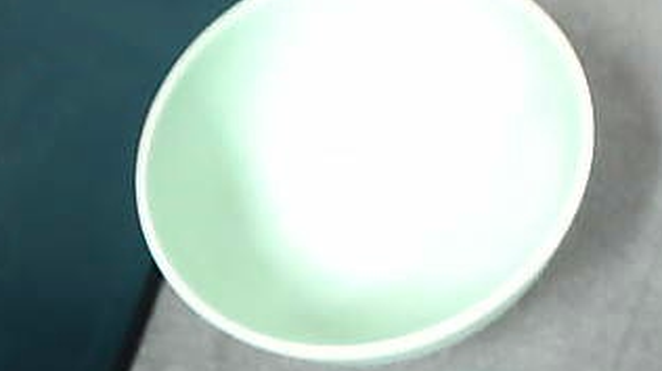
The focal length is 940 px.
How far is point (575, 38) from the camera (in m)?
0.341
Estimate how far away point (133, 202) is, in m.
0.351
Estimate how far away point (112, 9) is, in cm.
39.7
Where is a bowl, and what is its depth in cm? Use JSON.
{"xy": [365, 160], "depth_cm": 34.2}
